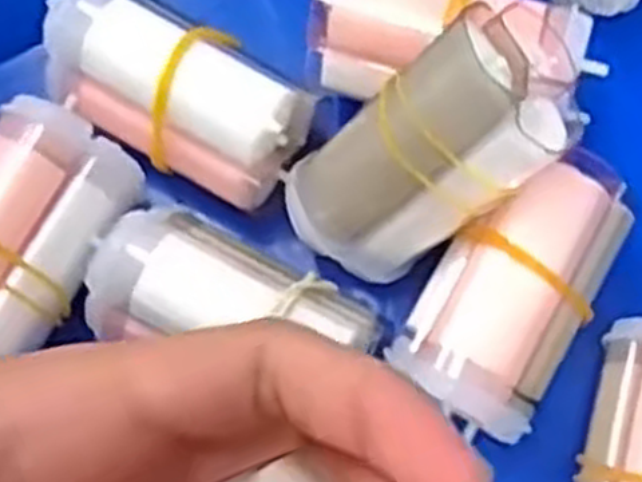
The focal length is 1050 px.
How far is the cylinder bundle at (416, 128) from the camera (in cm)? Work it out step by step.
Edge pixels: (302, 244), (521, 46)
Real span ≈ 6.5 cm
Span in pixels = √((521 − 302)² + (244 − 46)²) = 295 px
Distance = focal length × real span ÷ span in pixels = 1050 × 6.5 ÷ 295 = 23.1 cm
